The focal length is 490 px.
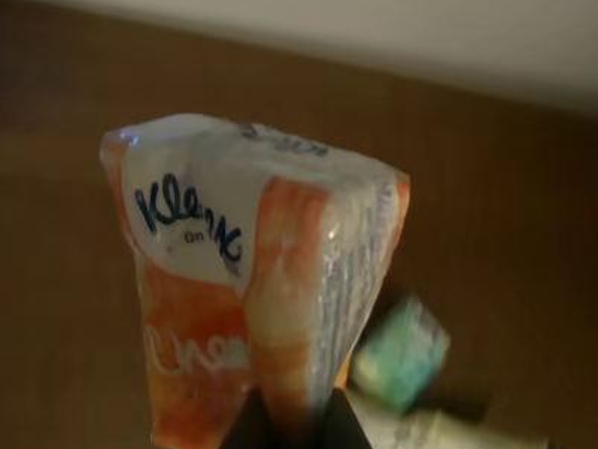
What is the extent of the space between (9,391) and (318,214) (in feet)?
1.12

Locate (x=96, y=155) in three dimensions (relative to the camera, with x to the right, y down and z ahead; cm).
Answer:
(-15.8, -5.3, 37.7)

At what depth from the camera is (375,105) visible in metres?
0.46

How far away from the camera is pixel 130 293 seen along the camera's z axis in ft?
1.18

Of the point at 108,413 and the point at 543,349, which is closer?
the point at 108,413

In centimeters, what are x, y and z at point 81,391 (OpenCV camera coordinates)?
(-15.4, 11.8, 33.6)

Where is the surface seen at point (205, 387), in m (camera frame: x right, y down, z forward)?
(-0.020, 0.035, 0.102)

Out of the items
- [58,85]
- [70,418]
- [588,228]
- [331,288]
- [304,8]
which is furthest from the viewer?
[588,228]

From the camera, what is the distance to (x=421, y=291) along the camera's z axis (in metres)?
0.42

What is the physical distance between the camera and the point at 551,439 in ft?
1.40

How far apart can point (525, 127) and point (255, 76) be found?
282mm

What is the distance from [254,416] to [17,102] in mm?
379

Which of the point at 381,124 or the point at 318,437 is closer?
the point at 318,437

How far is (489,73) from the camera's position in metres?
0.50

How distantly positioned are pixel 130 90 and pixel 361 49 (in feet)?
0.71

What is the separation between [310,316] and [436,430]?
321mm

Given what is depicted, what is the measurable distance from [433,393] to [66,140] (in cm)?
36.1

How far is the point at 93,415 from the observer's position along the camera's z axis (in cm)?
33.5

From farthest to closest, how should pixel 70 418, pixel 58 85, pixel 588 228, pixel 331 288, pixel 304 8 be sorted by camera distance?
pixel 588 228 → pixel 304 8 → pixel 58 85 → pixel 70 418 → pixel 331 288

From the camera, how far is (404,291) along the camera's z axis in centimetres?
42.1

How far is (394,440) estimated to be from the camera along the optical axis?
33.7 cm

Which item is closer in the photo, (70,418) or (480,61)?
(70,418)

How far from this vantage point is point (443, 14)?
0.43 metres
